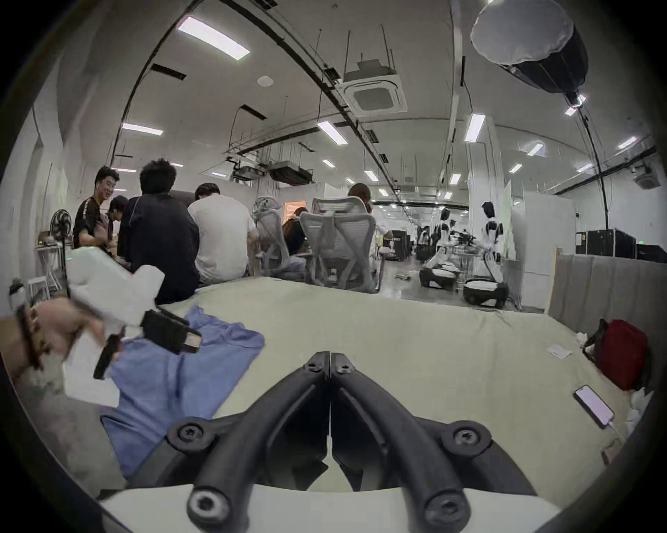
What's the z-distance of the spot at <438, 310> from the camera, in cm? 85 cm
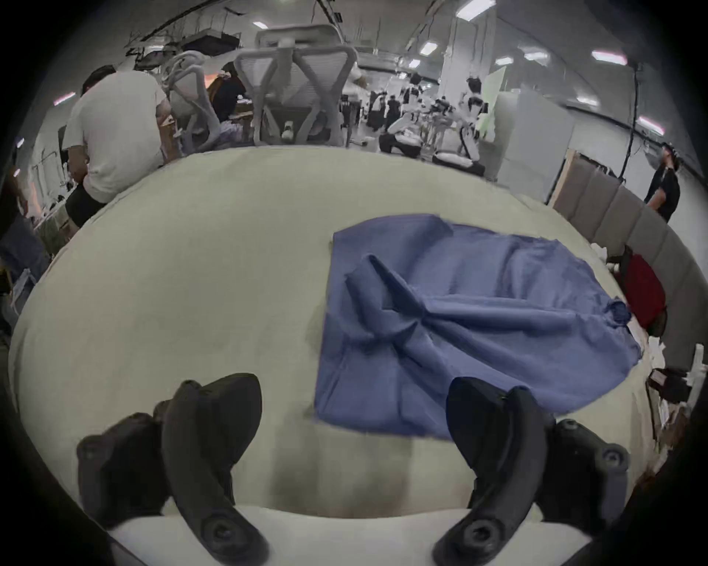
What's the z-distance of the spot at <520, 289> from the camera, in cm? 20 cm
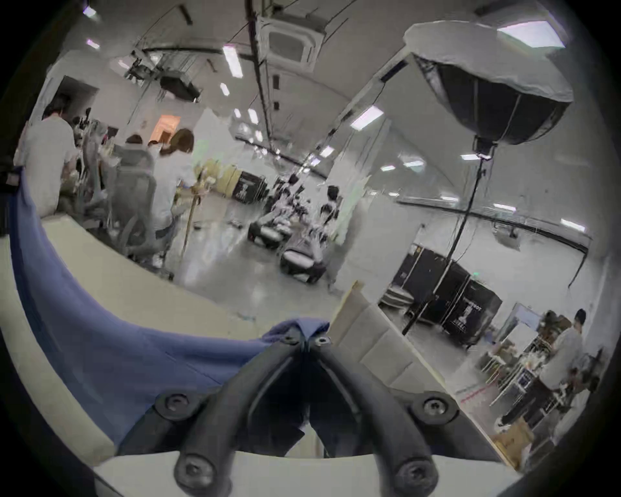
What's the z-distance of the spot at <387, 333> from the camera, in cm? 57 cm
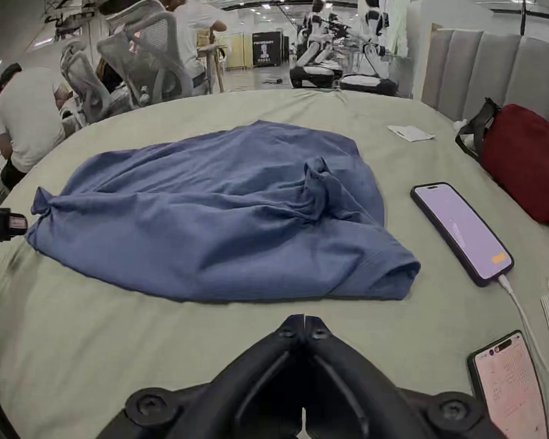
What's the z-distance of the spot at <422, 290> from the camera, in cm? 16 cm
